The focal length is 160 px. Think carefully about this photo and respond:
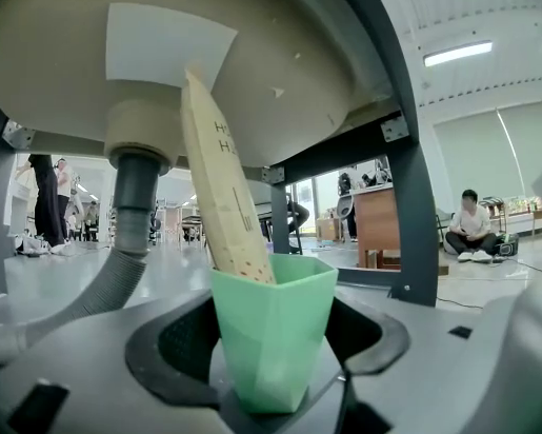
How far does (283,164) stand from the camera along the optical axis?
1.453 ft

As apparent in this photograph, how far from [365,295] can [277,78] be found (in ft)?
1.034

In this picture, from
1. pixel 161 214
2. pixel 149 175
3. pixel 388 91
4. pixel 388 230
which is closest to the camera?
pixel 149 175

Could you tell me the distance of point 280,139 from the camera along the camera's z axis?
0.669 ft

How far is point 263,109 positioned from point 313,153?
0.858ft

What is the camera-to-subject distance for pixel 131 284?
105 millimetres

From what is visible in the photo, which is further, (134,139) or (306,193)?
(306,193)

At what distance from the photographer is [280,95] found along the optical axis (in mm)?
126

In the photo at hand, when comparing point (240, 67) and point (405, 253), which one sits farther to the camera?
point (405, 253)

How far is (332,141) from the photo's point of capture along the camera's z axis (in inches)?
12.96

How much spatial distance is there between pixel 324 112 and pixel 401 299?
32.2 cm

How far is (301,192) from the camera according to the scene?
5029 millimetres

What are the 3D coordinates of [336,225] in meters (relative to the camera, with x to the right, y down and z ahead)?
(1.344, 0.190, 3.133)

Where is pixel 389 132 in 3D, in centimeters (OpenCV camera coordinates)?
(22.2, -15.7, 23.2)

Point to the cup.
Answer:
[274,334]

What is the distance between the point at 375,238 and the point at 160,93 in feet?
3.386

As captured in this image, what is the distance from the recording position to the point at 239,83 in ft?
0.345

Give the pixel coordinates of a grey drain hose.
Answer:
(109, 270)

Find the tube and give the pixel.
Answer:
(222, 195)

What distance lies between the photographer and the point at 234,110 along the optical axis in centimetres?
13.3
